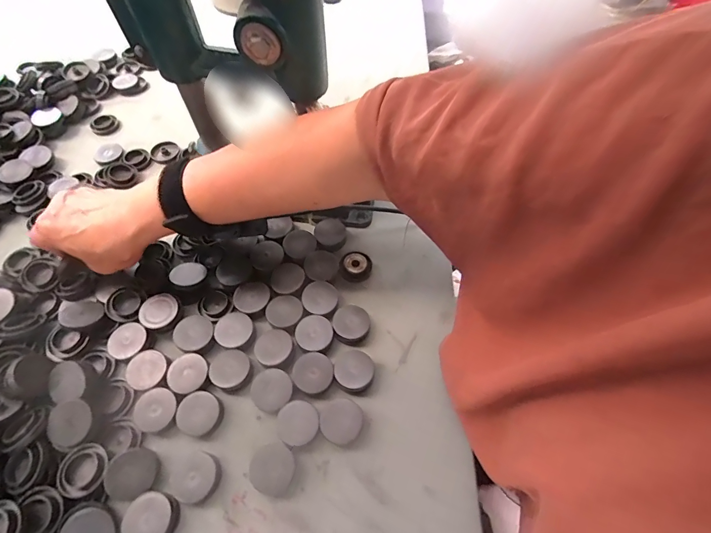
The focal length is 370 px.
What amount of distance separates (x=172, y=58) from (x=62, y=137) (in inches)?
10.91

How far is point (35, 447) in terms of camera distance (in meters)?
0.27

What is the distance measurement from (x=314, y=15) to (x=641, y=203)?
0.795 feet

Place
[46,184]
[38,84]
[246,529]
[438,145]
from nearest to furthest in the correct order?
1. [438,145]
2. [246,529]
3. [46,184]
4. [38,84]

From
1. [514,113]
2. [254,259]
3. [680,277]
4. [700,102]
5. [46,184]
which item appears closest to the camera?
[700,102]

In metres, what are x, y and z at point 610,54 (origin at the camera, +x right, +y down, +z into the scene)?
(0.097, -0.081, 0.141)

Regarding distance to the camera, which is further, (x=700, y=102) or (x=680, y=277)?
(x=680, y=277)

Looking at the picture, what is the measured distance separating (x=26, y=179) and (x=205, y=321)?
0.28 metres

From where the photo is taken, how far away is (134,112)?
48.8cm

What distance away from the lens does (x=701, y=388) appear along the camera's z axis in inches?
6.00

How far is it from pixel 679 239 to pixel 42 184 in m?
0.54

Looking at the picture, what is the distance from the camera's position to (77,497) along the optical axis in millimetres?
260

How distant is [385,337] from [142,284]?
22.8 centimetres

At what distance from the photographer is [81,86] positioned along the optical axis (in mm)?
501

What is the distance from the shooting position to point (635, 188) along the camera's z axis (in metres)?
0.14

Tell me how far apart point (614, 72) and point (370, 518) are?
297mm

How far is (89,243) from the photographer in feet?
0.93

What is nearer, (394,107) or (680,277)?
(680,277)

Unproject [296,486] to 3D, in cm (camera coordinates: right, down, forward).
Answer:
(-4.4, 16.4, 27.6)

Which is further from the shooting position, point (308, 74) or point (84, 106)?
point (84, 106)

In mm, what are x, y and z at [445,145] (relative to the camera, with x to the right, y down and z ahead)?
(48, -64, 198)

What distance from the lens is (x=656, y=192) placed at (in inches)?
5.47

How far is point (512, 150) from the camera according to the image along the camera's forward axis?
0.564 feet
